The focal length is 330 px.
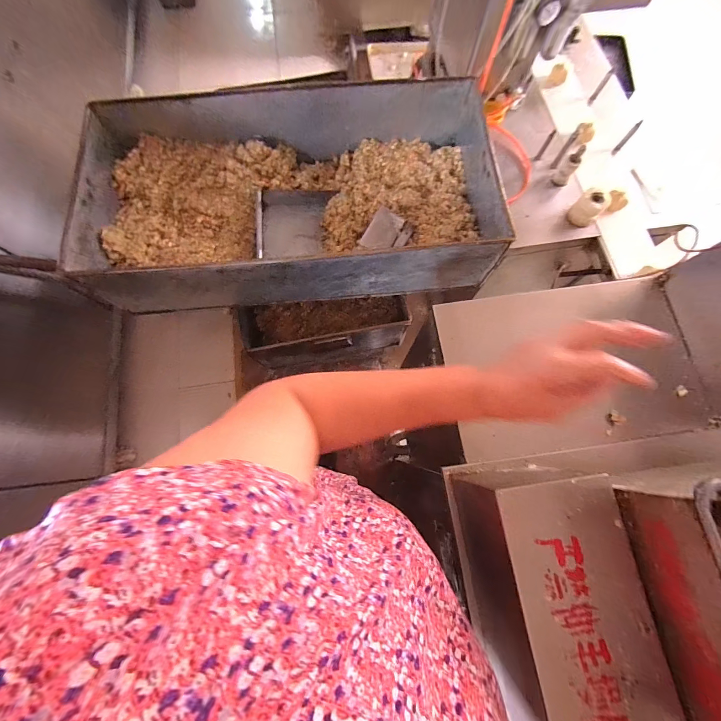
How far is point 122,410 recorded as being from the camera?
152.3 cm

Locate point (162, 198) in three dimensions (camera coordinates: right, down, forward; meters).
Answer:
(-0.518, -0.426, 0.852)

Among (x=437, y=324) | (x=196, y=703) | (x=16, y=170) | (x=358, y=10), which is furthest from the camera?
(x=358, y=10)

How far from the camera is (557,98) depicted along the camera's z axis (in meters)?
1.086

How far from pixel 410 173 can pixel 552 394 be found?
0.790 meters

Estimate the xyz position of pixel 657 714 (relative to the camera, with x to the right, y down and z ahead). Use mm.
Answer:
(262, 312, 286)

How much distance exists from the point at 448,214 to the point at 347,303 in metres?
0.359

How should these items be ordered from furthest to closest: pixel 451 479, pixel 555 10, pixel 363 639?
1. pixel 555 10
2. pixel 451 479
3. pixel 363 639

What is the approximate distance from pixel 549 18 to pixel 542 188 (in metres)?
0.368

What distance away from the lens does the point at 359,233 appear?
82.8cm

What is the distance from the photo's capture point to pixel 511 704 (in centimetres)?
36.6

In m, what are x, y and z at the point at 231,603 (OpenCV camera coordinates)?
(-0.059, 0.112, 0.150)

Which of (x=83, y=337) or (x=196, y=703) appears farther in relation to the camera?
(x=83, y=337)

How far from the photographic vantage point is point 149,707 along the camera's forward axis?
0.114 meters

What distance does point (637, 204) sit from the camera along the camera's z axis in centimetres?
93.8

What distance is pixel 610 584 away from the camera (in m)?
0.313

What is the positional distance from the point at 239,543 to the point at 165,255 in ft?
2.772

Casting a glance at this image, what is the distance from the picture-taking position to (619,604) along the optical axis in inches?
12.16

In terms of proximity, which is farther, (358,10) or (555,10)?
(358,10)

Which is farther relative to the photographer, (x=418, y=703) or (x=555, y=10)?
(x=555, y=10)

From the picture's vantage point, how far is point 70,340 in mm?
1331

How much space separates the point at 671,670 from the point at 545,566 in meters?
0.136

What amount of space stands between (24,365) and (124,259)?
78.4 cm
